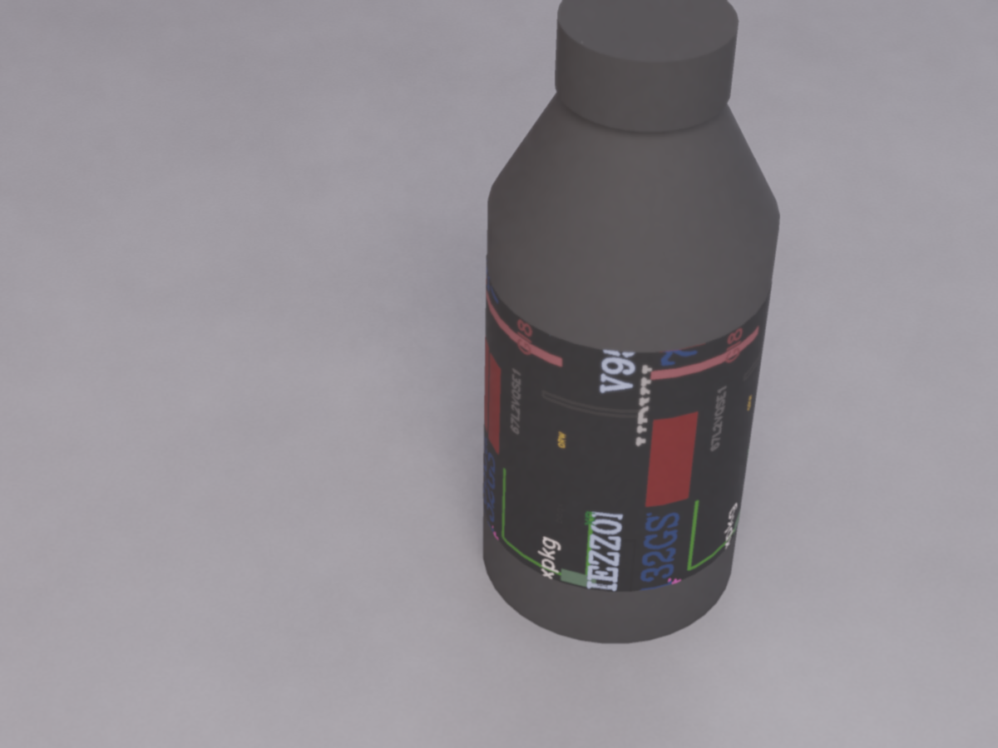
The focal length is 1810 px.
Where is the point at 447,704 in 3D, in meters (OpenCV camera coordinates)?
(-0.010, 0.063, 0.346)

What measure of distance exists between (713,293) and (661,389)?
0.021 m

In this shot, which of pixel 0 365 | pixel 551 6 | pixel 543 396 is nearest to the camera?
pixel 543 396

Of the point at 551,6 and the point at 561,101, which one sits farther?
the point at 551,6

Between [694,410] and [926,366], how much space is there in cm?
12.4

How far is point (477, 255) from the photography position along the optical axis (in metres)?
0.459

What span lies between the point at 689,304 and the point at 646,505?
46 mm

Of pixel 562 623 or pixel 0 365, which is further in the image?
pixel 0 365

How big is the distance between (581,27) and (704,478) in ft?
0.294

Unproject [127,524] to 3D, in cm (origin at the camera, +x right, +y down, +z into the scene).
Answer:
(-7.8, 3.2, 38.2)

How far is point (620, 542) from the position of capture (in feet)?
1.116

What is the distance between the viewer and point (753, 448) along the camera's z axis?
0.404 meters

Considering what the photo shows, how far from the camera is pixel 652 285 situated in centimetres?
30.3

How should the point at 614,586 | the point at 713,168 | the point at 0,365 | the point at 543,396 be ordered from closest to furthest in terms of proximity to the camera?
the point at 713,168
the point at 543,396
the point at 614,586
the point at 0,365

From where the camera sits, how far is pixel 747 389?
33.2cm

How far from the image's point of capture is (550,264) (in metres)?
0.307

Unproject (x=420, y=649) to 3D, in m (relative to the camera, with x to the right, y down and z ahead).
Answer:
(-0.015, 0.054, 0.357)

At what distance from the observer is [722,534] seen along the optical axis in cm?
35.3

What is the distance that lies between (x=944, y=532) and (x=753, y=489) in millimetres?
41

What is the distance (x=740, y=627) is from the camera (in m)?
0.362

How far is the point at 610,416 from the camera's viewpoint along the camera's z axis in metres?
0.321

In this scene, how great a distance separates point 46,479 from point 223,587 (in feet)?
0.173
